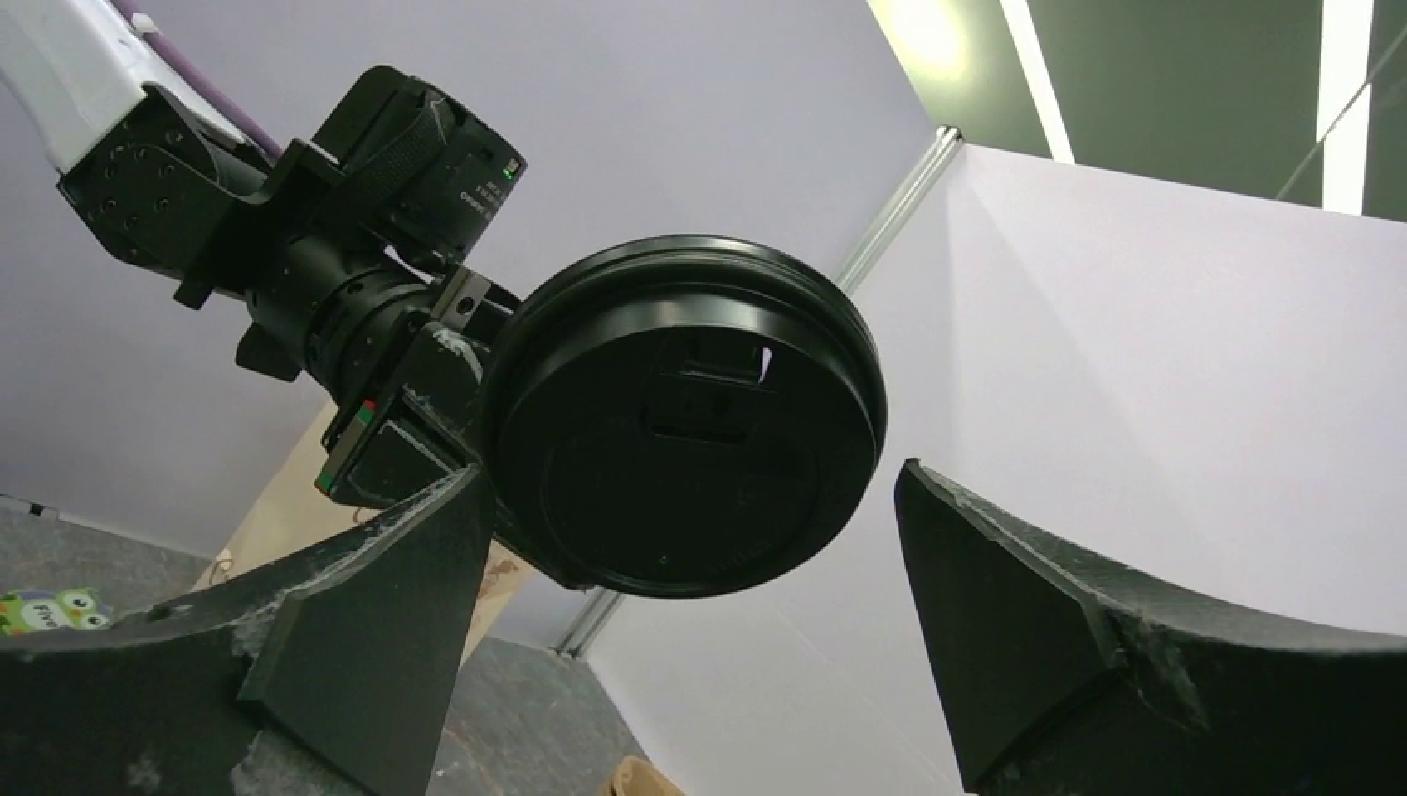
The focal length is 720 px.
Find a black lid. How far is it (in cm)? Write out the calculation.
Location: (681, 422)
Endpoints: (481, 416), (885, 416)
Size in pixels = 885 - 481 = 404 px
Actual size: about 8.3 cm
Distance = focal length * actual size / size in pixels = 720 * 8.3 / 404 = 14.8 cm
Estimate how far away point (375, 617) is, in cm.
9.6
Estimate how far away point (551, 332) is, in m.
0.14
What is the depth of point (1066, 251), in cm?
87.7
